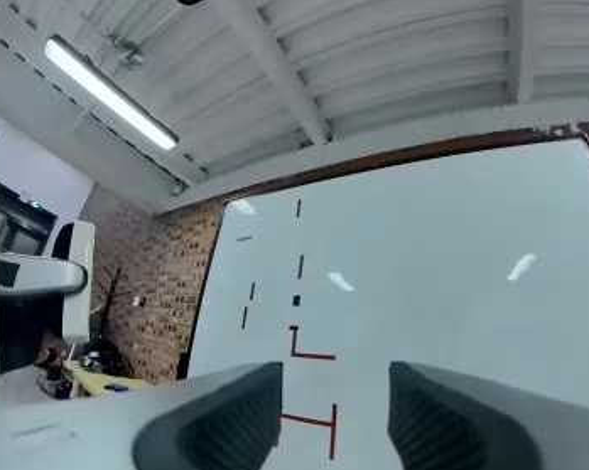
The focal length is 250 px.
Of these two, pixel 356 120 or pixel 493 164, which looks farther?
pixel 356 120

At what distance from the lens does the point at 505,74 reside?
122.9cm

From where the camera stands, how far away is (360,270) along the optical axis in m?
0.584

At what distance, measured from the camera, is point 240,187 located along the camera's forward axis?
7.520ft

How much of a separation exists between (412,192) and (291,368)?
0.528 meters

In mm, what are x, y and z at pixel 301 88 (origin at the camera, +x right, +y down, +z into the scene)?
(27, -1064, 1701)

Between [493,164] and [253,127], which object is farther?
[253,127]

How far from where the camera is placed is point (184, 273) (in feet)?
7.184

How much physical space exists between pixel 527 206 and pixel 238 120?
2.203 meters

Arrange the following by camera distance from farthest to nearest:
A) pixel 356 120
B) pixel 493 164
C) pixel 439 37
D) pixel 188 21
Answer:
pixel 356 120
pixel 188 21
pixel 439 37
pixel 493 164

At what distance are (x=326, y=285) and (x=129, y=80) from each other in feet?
7.824

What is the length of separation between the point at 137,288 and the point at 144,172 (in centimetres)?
128.3

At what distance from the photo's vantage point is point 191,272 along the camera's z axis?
2.145 metres

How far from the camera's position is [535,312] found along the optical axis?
0.341 meters

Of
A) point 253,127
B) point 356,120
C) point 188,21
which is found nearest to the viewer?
point 188,21

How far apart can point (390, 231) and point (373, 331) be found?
239mm

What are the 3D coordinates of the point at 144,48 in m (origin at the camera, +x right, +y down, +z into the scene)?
(-1.154, -1.370, 1.537)

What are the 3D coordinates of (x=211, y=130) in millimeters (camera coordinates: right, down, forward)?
(-793, -978, 2290)

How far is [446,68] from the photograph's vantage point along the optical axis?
1.351m

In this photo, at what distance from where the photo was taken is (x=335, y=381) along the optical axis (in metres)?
0.498

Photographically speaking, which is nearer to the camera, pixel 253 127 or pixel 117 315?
pixel 253 127

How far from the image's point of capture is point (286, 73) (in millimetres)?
1538

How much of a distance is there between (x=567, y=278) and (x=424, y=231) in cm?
32.6
